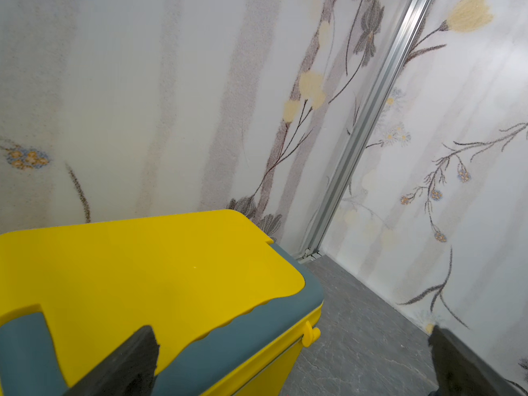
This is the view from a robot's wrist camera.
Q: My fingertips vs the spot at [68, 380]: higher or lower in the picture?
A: Higher.
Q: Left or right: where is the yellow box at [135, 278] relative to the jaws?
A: Left.
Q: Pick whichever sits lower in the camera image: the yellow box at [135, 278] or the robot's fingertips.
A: The robot's fingertips.
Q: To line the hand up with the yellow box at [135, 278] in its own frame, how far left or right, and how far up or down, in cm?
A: Left 9.9 centimeters and down 3.5 centimeters.
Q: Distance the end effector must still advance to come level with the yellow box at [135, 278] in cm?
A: 6.3 centimeters.
